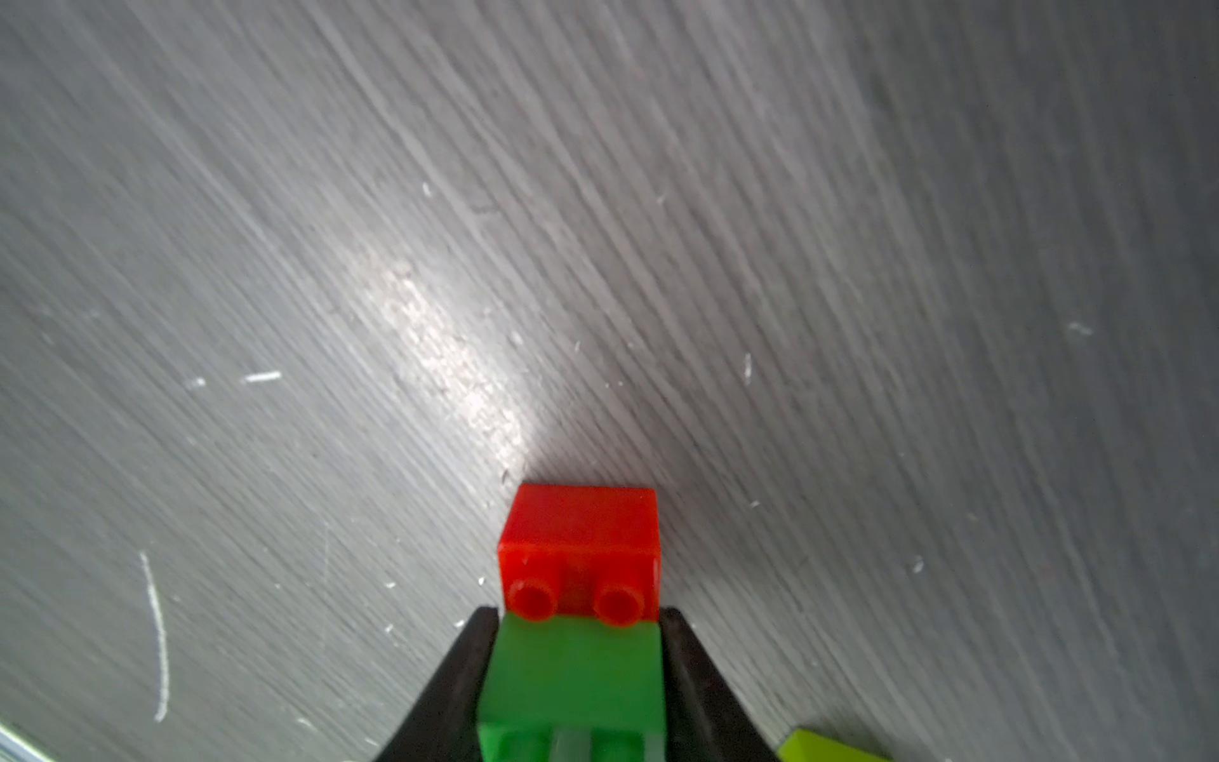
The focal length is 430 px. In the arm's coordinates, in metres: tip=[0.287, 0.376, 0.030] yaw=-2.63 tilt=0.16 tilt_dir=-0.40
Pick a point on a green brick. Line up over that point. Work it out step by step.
Green brick: pixel (573, 686)
Going straight down, the gripper lands at: (597, 579)
Gap right in the image: about -0.001 m
Gap up in the image: about 0.008 m, ignoring height (the point only appears below the landing spot because of the viewpoint)
Image right, in the arm's axes = (cos(yaw), sin(yaw)) = (cos(-2.63), sin(-2.63)) = (-0.872, -0.490)
Image up, in the arm's axes = (-sin(yaw), cos(yaw)) = (0.490, -0.872)
Move = gap right * image right + gap up * image up = -0.001 * (-0.872, -0.490) + 0.008 * (0.490, -0.872) = (0.005, -0.006) m
Goal = tip + move = (0.287, 0.376) + (0.005, -0.006) = (0.292, 0.370) m
Distance to move = sqrt(0.005^2 + (-0.006)^2) = 0.008 m
Lined up before moving (within 0.02 m)? 0.008 < 0.02, so yes
